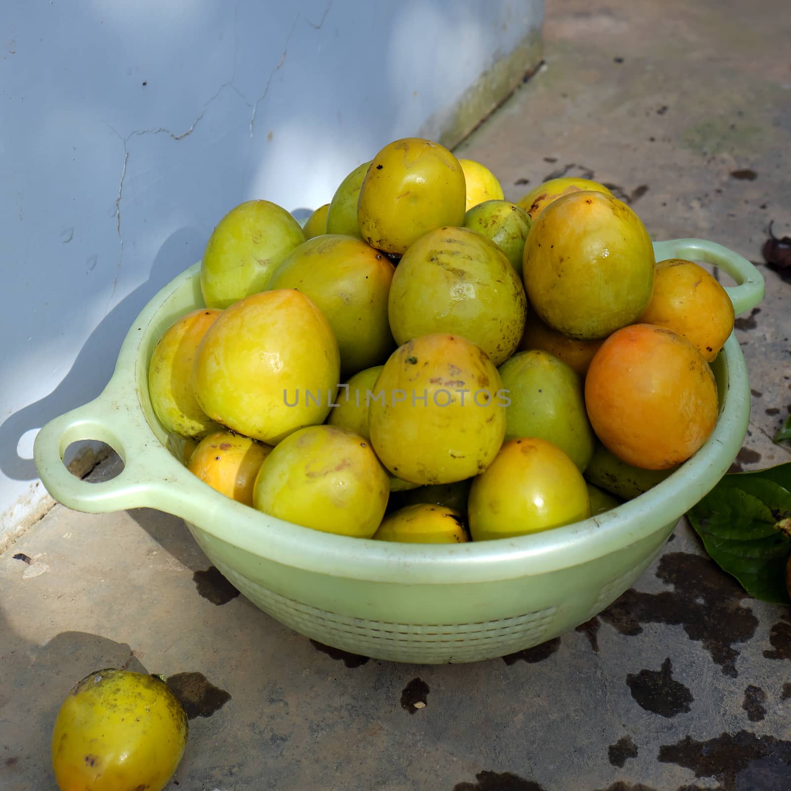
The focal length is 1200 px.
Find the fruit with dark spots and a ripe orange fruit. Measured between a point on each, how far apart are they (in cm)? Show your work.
Fruit with dark spots: at (588, 265), depth ≈ 58.3 cm
Ripe orange fruit: at (650, 397), depth ≈ 56.7 cm
Offset in the image plane ≈ 7.0 cm
Depth offset = 58.3 - 56.7 = 1.6 cm
Total distance = √(offset in the image plane² + depth offset²) = √(7.0² + 1.6²) = 7.2 cm
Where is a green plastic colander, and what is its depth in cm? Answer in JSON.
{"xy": [383, 571], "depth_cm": 52.2}
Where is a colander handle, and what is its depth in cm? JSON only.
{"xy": [125, 440], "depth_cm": 58.4}
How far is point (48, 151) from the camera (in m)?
0.673
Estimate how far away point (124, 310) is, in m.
0.765
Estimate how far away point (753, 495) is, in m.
0.702
